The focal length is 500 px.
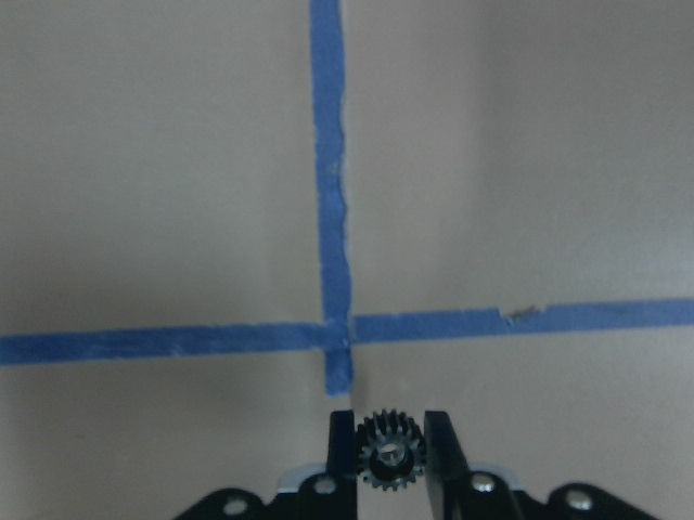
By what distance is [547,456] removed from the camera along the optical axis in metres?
0.183

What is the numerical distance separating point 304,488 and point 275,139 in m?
0.097

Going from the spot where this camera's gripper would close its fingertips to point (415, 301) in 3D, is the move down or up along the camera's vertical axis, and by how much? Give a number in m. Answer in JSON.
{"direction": "up", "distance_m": 0.044}

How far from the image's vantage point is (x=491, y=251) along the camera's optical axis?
166 mm

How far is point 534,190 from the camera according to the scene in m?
0.163

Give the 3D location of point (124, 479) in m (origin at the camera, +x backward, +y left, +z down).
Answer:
(-0.171, 0.077, 0.074)

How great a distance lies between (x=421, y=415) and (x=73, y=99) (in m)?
0.149

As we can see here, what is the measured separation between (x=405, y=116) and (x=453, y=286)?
0.187 feet

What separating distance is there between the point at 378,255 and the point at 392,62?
5.9 centimetres

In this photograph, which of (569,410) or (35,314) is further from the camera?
(569,410)

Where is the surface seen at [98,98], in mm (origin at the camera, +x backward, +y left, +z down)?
(-146, 73, -48)

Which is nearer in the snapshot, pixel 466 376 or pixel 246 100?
pixel 246 100

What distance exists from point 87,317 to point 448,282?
0.382 feet

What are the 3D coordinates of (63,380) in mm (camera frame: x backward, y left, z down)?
(-162, 93, 38)

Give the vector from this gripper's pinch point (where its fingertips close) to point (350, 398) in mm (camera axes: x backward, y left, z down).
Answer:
(-12, 12, -11)

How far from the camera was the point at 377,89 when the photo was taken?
0.152 m

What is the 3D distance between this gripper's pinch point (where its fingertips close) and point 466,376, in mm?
36

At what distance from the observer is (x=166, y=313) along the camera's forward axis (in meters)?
0.161

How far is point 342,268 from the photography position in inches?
6.39

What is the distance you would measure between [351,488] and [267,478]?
7.5 centimetres

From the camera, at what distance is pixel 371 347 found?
169 millimetres

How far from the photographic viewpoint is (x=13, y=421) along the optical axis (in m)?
0.164

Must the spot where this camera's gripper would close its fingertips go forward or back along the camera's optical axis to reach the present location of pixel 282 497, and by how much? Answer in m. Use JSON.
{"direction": "back", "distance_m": 0.054}

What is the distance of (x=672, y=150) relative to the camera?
164mm
